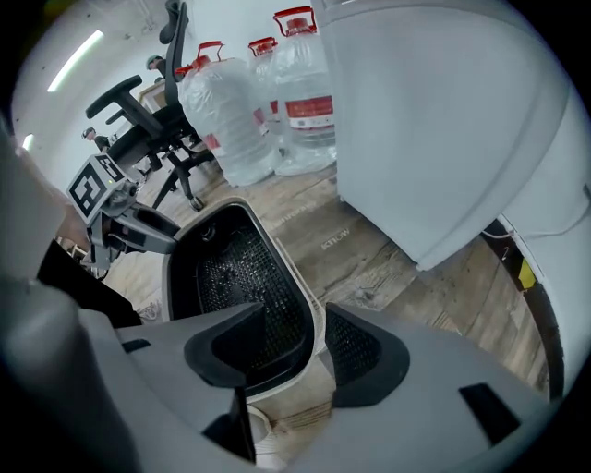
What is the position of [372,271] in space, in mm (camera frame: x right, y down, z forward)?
(166, 77, 272)

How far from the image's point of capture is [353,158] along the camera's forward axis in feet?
0.788

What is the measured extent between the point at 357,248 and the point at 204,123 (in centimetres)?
59.8

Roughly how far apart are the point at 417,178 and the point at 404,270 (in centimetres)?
19.7

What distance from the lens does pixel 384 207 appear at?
0.793 ft

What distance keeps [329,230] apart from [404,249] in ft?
0.589

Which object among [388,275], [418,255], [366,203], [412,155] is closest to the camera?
[412,155]

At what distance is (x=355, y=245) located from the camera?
312 millimetres

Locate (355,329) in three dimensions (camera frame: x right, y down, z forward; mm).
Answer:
(31, 49, 62)

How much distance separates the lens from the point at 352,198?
0.322 metres

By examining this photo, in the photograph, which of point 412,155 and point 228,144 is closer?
point 412,155

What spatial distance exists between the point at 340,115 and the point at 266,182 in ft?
1.275

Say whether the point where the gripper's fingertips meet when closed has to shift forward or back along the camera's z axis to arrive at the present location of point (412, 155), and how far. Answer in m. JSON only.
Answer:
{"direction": "forward", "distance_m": 0.026}

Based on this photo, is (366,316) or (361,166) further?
(361,166)

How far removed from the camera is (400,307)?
220 mm

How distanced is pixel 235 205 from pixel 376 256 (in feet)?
0.985

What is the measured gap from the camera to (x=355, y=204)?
32.4 centimetres

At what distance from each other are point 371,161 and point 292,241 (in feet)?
0.833

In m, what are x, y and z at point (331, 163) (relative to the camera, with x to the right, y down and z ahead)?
(0.130, -0.264, 0.466)

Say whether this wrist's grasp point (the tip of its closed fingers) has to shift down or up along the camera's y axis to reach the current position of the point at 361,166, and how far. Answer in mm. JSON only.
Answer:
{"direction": "up", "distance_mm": 184}

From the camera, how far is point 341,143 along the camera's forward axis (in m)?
0.242

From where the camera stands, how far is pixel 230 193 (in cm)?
56.9

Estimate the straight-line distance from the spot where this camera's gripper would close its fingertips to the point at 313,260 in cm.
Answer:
22.0

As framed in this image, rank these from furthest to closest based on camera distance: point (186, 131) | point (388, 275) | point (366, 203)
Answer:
1. point (186, 131)
2. point (366, 203)
3. point (388, 275)

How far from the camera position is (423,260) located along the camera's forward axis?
8.22 inches

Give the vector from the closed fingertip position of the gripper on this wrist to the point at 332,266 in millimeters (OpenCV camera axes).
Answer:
(91, 17, 195)
